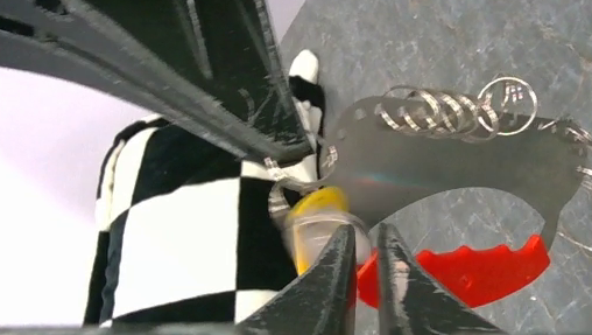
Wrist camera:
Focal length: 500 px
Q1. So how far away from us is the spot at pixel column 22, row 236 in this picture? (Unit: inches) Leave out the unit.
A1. 29.4

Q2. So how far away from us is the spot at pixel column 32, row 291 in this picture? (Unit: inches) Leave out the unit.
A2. 28.4

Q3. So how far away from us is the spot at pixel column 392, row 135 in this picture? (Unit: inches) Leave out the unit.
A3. 6.8

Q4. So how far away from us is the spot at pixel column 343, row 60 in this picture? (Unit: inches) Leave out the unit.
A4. 29.3

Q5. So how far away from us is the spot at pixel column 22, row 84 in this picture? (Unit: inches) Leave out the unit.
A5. 32.5

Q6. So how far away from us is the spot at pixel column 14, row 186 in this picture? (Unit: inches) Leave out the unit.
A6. 30.2

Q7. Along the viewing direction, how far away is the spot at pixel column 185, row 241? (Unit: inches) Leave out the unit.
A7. 24.6

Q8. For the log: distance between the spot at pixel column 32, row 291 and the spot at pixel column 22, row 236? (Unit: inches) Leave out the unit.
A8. 3.1

